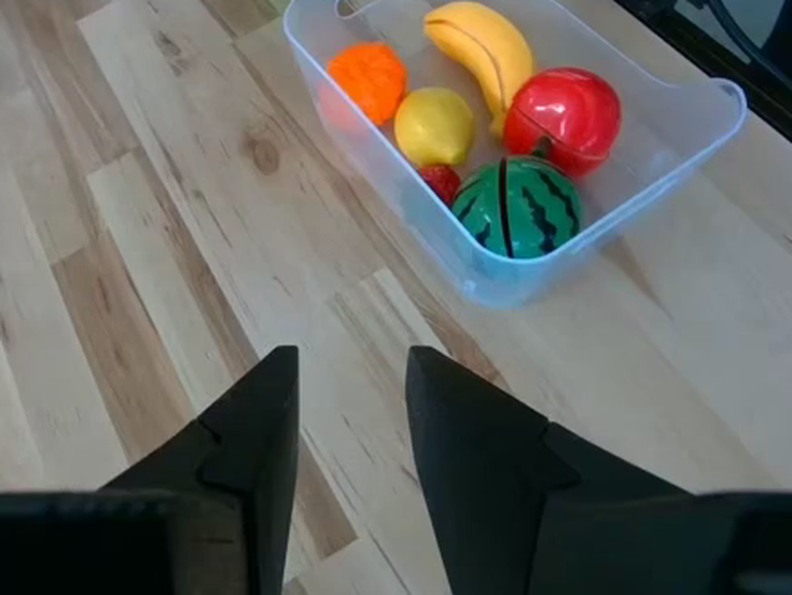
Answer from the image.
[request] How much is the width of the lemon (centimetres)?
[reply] I'd put it at 4.6 centimeters.
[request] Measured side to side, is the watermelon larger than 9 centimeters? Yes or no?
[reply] No.
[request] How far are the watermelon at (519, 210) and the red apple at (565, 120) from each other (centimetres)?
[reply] That's roughly 6.1 centimeters.
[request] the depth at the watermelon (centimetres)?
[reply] It's roughly 27.7 centimeters from the lens.
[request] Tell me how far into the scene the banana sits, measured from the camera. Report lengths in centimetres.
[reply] The camera is 33.0 centimeters from the banana.
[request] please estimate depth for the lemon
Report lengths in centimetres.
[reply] Estimated at 31.3 centimeters.
